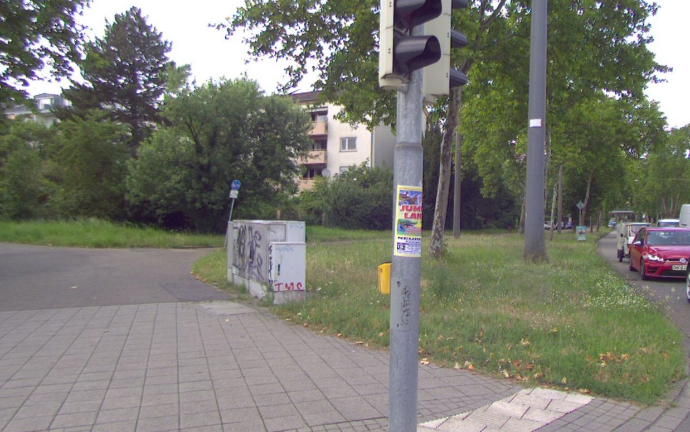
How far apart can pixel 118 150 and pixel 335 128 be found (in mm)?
23405

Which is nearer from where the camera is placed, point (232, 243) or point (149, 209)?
point (232, 243)

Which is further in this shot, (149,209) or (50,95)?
(50,95)

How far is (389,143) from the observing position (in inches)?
2154

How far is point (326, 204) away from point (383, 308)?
33852 millimetres

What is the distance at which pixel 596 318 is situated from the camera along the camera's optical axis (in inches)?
280

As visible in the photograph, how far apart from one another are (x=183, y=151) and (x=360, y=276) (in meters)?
18.7

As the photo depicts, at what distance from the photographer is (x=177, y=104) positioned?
2681 centimetres

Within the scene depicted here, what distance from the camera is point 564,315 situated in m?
7.66

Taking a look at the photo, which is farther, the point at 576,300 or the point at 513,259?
the point at 513,259

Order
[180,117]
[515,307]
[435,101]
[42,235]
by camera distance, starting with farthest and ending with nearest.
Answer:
[180,117], [42,235], [515,307], [435,101]

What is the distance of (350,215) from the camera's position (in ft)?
136

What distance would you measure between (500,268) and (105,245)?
16562 millimetres

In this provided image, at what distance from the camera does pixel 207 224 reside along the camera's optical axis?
1234 inches

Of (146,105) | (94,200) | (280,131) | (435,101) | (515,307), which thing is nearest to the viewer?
(435,101)

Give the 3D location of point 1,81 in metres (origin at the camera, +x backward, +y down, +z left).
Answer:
(-16.14, -3.63, 9.58)

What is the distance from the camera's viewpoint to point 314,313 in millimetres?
8128

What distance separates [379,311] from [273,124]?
2406 cm

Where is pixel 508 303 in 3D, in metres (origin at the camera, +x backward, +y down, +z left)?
(-8.30, 1.29, -2.49)

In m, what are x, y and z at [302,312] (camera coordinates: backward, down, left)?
(-8.31, 1.39, 0.63)

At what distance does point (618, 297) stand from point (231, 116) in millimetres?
25296

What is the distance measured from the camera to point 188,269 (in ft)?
52.6

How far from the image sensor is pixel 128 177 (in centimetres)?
3371
